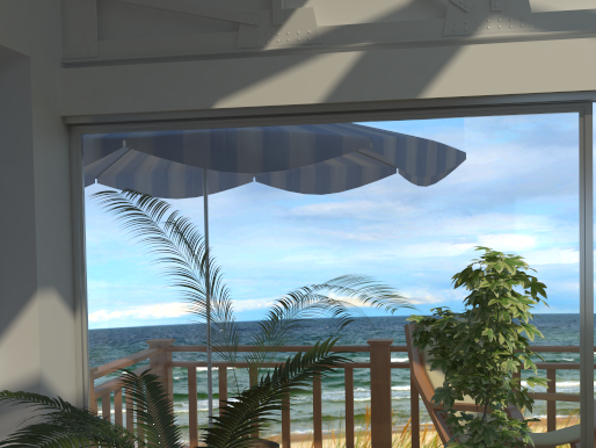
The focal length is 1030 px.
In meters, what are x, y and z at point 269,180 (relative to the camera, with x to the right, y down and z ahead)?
(-0.12, -0.18, 4.40)

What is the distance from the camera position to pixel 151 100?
14.3ft

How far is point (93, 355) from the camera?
14.8 feet

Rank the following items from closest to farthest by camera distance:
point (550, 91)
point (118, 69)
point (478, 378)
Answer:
point (478, 378) → point (550, 91) → point (118, 69)

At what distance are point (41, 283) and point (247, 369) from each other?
95 centimetres

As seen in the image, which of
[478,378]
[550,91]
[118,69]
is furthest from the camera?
[118,69]

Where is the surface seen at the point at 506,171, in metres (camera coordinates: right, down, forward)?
(0.84, -0.21, 4.26)

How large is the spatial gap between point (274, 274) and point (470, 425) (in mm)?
1171

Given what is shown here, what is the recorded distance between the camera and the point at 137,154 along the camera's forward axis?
4.49 meters

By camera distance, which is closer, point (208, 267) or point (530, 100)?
point (530, 100)

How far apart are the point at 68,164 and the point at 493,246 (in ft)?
6.09

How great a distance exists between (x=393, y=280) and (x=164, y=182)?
108 centimetres

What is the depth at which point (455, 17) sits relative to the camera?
166 inches

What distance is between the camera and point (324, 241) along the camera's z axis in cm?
436

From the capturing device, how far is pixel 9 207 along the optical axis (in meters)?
4.13

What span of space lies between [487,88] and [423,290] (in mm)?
852

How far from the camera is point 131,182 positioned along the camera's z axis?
4497mm

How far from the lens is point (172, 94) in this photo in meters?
4.34

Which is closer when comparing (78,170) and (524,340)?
(524,340)

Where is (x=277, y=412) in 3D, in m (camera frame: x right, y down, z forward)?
(-0.09, 0.81, 4.39)

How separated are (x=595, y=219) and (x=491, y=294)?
7.23m

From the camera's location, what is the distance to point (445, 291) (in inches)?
169

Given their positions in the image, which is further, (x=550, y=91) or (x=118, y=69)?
(x=118, y=69)
